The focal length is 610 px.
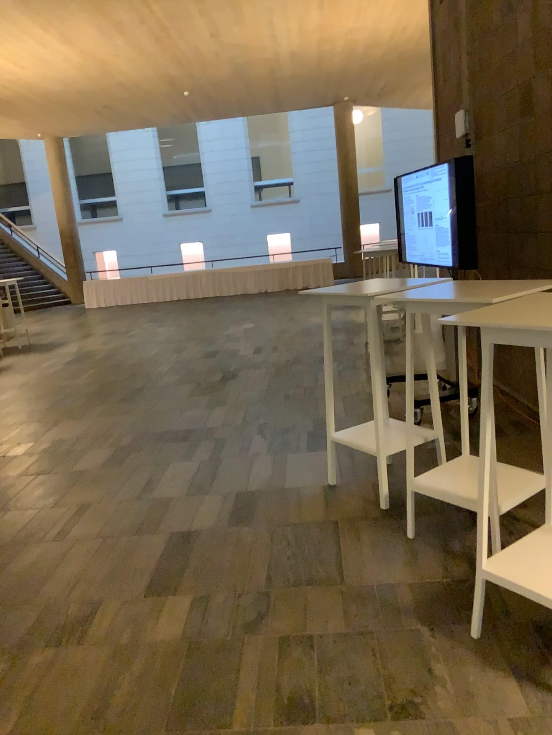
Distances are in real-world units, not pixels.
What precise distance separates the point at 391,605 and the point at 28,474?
293 centimetres

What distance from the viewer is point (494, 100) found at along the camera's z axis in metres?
4.25

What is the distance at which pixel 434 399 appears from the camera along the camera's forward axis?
2914 millimetres

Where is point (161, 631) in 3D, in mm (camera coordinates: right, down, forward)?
(-452, 1082, 2430)

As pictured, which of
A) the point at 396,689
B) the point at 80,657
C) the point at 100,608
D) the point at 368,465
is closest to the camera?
the point at 396,689

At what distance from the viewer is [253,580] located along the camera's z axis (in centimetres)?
273

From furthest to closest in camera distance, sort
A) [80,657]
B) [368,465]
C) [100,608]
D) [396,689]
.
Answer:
[368,465] > [100,608] > [80,657] > [396,689]

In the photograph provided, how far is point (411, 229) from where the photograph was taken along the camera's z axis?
4.98 meters

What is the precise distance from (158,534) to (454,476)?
5.12ft

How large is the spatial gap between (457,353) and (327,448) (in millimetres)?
988

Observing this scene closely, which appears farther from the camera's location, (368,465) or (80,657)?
(368,465)

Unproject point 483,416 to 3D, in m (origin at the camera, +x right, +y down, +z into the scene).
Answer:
(0.78, 0.21, 2.30)

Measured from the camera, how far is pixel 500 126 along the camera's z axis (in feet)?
14.2

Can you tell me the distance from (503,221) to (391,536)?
2.78 metres

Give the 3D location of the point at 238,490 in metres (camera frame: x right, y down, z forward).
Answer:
(-0.22, 0.80, 3.73)

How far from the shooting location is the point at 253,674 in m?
2.13

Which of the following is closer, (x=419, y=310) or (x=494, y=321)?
(x=494, y=321)

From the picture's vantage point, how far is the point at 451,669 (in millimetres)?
2066

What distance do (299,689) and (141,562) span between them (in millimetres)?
1187

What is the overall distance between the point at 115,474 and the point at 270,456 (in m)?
1.07

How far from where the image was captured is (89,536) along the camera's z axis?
3297mm

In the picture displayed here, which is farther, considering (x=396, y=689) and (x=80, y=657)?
(x=80, y=657)

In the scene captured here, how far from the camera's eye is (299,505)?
3443 millimetres
